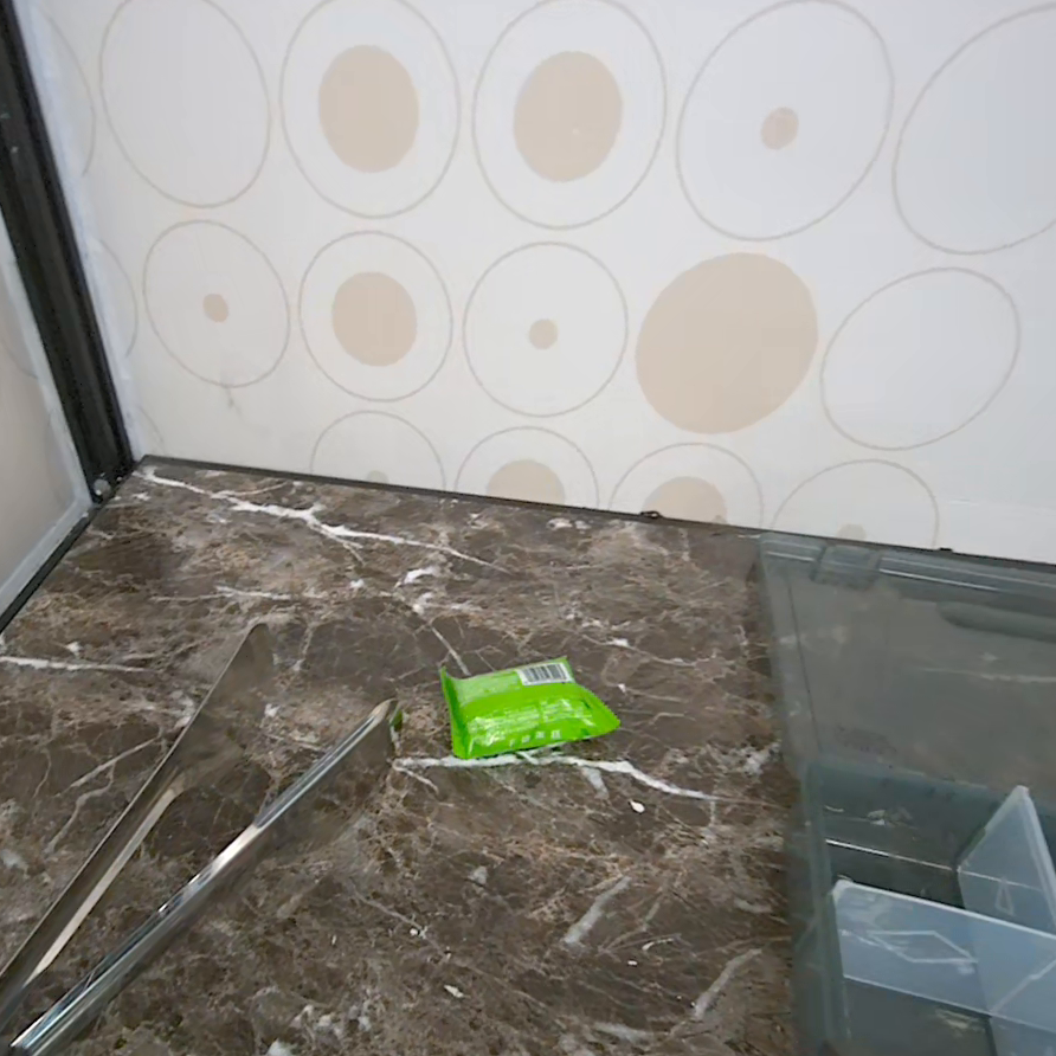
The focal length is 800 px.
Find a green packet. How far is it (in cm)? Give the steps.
Pixel: (525, 713)
Opposite edges: (450, 715), (593, 694)
Apparent size = √((593 - 450)² + (715 - 694)²) = 145 px
Real size ≈ 7.2 cm
Depth = focal length × real size / apparent size = 800 × 7.2 / 145 = 39.7 cm
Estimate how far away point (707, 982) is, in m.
0.32
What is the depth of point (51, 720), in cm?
41.4
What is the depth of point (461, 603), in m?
0.48
